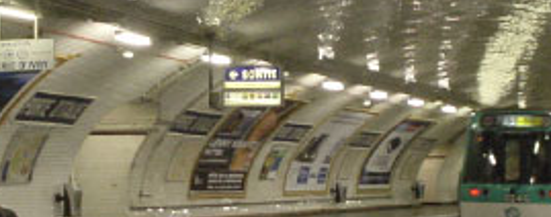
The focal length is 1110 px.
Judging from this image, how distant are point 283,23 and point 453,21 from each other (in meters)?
2.55

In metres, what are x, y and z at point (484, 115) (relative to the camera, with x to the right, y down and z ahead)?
(3.34, 0.11, 17.98)

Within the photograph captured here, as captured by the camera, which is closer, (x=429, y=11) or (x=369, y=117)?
(x=429, y=11)

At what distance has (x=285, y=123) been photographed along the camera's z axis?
25.1 m

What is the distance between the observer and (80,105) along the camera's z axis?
58.4ft

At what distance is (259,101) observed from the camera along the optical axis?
17.4m

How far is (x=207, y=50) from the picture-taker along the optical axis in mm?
17798

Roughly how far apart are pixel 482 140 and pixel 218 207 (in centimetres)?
777

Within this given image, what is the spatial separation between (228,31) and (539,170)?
5237 millimetres

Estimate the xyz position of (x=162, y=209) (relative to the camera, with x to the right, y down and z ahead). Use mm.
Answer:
(-2213, 1991, 21842)

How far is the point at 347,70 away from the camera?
22.6 meters

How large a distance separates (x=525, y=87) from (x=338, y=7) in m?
15.0

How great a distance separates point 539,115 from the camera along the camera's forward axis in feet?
57.5

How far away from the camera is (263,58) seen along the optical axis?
64.2 ft

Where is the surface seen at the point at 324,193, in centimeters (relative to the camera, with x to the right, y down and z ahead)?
(132, 229, 3010)

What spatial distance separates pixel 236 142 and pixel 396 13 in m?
8.83

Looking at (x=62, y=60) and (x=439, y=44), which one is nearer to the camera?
(x=62, y=60)

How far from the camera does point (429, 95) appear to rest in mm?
28624

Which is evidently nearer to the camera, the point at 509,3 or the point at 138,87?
the point at 509,3

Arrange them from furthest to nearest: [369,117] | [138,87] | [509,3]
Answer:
[369,117]
[138,87]
[509,3]

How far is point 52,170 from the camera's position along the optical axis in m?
18.0

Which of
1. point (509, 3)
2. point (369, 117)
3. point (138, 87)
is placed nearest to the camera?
point (509, 3)

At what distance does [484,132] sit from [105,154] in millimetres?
7185
